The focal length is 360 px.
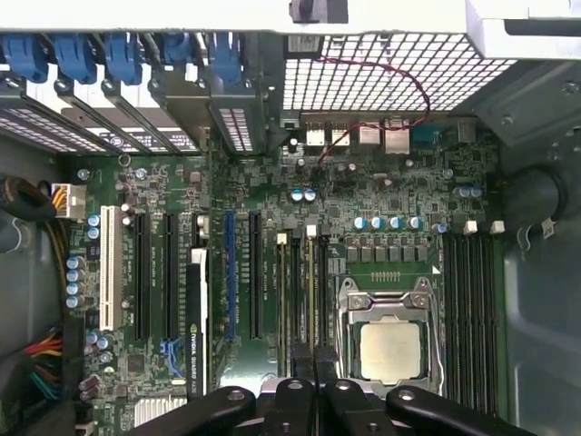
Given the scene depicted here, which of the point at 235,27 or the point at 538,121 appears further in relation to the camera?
the point at 538,121

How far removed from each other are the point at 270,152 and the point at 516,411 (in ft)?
0.857

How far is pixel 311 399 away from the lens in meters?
0.106

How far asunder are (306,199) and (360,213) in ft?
0.137

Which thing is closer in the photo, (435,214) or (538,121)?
(538,121)

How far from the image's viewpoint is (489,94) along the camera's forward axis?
0.676 ft

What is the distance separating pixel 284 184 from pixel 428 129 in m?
0.113

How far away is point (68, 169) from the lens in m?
0.260

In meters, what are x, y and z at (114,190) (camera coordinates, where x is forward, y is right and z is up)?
(0.261, -0.127, 0.024)

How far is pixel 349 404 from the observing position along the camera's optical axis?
10.1cm

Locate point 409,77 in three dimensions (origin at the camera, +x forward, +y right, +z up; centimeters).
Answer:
(17.8, 6.0, 7.3)

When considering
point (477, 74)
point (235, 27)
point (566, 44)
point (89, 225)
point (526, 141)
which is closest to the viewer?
point (235, 27)

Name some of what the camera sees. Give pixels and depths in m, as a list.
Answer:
- socket (390, 349): 0.256 m

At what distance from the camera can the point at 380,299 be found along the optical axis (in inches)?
10.28

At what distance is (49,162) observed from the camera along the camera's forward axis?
0.802ft

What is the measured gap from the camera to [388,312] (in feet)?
0.849

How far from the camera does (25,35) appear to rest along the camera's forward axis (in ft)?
0.464

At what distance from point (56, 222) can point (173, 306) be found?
99 mm
